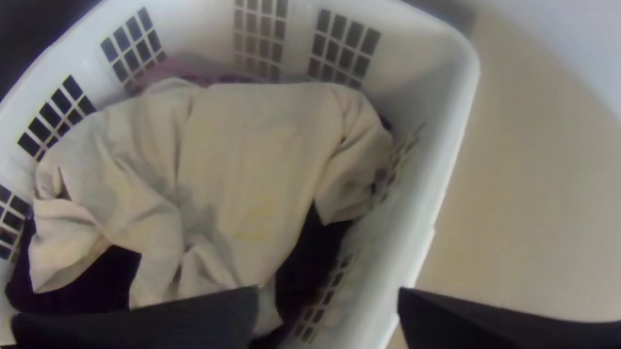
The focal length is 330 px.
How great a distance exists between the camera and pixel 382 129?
33.2cm

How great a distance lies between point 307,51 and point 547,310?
397mm

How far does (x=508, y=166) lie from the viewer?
25.1cm

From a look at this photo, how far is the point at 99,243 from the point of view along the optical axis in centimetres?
29.7

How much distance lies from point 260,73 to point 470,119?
0.32m

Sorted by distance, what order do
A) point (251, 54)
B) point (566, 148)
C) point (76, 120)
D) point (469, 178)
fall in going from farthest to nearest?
point (251, 54) → point (76, 120) → point (566, 148) → point (469, 178)

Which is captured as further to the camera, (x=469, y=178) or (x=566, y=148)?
(x=566, y=148)

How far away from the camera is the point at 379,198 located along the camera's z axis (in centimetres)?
33.5

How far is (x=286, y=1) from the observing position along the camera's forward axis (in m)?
0.36

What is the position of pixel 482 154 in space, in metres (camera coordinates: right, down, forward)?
(0.145, -0.020, 0.250)

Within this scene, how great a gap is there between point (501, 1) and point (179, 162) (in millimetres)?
555

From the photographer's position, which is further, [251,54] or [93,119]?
[251,54]

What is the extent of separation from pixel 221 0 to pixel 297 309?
402 millimetres

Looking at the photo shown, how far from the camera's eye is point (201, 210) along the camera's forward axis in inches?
12.48

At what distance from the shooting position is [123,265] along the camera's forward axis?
0.31 metres

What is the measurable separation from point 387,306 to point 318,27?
0.33 meters

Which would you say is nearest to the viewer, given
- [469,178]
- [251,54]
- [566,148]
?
[469,178]

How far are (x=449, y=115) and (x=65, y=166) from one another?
1.184 ft

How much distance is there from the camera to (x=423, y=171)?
0.22 m

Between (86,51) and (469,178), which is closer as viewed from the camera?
(469,178)

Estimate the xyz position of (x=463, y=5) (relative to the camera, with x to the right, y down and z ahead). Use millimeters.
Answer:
(265, -314, 482)

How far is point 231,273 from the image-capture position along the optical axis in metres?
0.29

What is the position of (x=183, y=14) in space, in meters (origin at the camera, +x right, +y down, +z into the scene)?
(-0.177, -0.227, 0.391)
